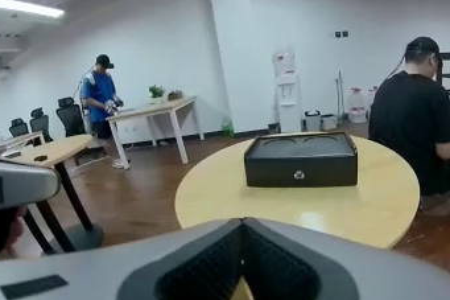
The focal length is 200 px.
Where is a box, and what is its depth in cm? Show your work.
Position in the image: (302, 160)
Opposite edges: (244, 159), (356, 159)
Apparent span = 356 - 244 = 112 px
True span ~ 23.0 cm
Depth = focal length * true span / apparent span = 200 * 23.0 / 112 = 41.1 cm
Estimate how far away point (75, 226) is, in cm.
127.9
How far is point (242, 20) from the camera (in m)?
2.546
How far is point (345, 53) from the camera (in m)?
2.619
